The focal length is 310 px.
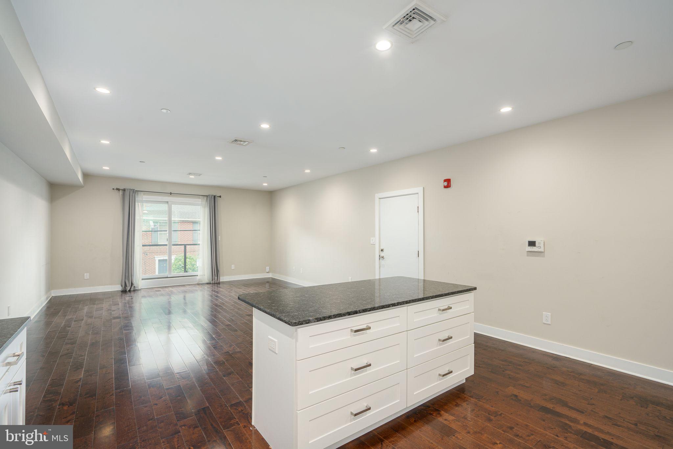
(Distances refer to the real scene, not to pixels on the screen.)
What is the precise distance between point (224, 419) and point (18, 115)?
302 cm

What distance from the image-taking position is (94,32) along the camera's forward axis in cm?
196

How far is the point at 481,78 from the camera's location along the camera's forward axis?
2.55 m

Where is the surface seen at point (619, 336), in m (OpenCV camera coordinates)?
(2.76, 1.09, 3.00)

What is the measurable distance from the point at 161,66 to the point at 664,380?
16.4 ft

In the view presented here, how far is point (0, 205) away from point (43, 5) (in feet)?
9.84

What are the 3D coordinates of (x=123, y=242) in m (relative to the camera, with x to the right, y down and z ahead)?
(-4.97, 0.41, 7.18)

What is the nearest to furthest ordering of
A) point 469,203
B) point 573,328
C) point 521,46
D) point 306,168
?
point 521,46 → point 573,328 → point 469,203 → point 306,168

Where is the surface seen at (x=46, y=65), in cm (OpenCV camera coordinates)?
(-220, -120, 234)

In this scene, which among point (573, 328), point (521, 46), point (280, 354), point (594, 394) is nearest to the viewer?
point (280, 354)

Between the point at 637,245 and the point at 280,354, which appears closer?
the point at 280,354

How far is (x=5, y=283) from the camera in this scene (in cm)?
368

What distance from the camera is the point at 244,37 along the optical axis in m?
2.02

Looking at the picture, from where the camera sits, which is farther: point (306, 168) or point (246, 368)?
point (306, 168)

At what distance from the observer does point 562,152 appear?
3.39m

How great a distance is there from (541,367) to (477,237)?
5.46 feet

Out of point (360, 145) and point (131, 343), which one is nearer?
point (131, 343)

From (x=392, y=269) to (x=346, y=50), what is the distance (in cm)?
387

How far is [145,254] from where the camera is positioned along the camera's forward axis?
769 centimetres

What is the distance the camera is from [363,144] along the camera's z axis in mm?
4473

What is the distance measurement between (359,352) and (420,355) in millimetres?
617

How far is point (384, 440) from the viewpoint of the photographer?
1949 millimetres

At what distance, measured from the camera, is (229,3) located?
1.72 m
